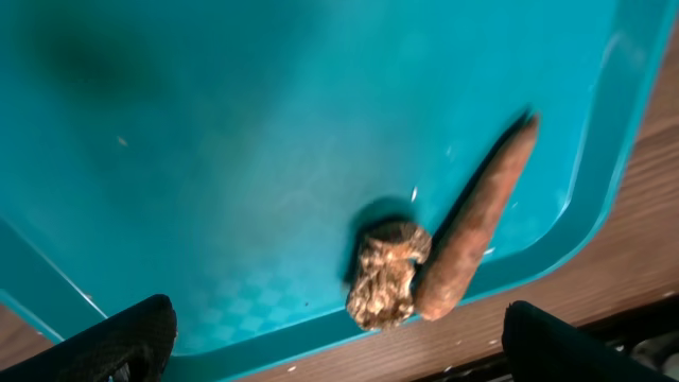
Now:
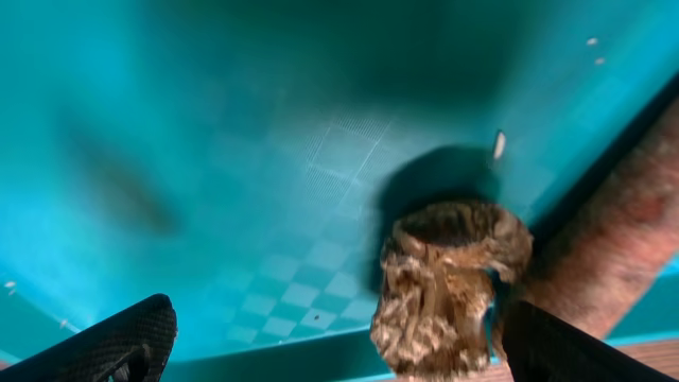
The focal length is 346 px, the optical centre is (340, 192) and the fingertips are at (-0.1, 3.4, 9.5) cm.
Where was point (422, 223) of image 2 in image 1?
[380, 233]
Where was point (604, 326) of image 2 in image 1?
[465, 281]
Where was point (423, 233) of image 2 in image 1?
[381, 238]
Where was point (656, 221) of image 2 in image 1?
[479, 226]
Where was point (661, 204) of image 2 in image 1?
[480, 219]
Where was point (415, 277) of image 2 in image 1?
[374, 265]
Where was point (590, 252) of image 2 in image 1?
[456, 243]
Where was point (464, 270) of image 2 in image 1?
[398, 260]
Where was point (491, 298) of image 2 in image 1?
[413, 274]
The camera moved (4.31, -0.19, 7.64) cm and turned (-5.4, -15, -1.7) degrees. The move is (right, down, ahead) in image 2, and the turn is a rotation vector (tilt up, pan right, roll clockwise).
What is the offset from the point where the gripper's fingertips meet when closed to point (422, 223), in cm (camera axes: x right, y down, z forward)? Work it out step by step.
In image 1: (380, 233)
Lens distortion: small
With the camera's turn undone = (380, 233) rotated by (5.4, 15, 1.7) degrees = (475, 204)
Shift in x = 475 - 422 = 53 px
Pixels from centre = 475 - 340 = 135 px
Depth = (focal length * move right - pixels from centre * move ahead) / shift = (346 * 4.31 - 135 * 7.64) / 53 = (1491.26 - 1031.4) / 53 = 459.86 / 53 = 8.7 cm
Right of the camera = (x - centre x) * depth / focal length = (422 - 340) * 8.7 / 346 = 2.1 cm
Down from the camera = (y - centre y) * depth / focal length = (223 - 192) * 8.7 / 346 = 0.8 cm
Offset = (right, down, depth) - fingertips = (2.1, 0.8, 8.7) - (-0.1, 3.4, 9.5) = (2.2, -2.6, -0.8) cm
Between the fingers? no
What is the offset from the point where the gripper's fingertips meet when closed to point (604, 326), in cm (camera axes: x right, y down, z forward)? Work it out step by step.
In image 1: (465, 281)
Lens distortion: small
With the camera's turn undone = (465, 281) rotated by (5.4, 15, 1.7) degrees = (574, 262)
Shift in y = 262 - 326 = -64 px
Pixels from centre = 262 - 192 = 70 px
Depth = (focal length * move down - pixels from centre * move ahead) / shift = (346 * (-0.19) - 70 * 7.64) / (-64) = (-65.74 - 534.8) / (-64) = -600.54 / (-64) = 9.4 cm
Right of the camera = (x - centre x) * depth / focal length = (604 - 340) * 9.4 / 346 = 7.2 cm
Down from the camera = (y - centre y) * depth / focal length = (326 - 192) * 9.4 / 346 = 3.6 cm
Offset = (right, down, depth) - fingertips = (7.2, 3.6, 9.4) - (-0.1, 3.4, 9.5) = (7.3, 0.2, -0.1) cm
Between the fingers? no
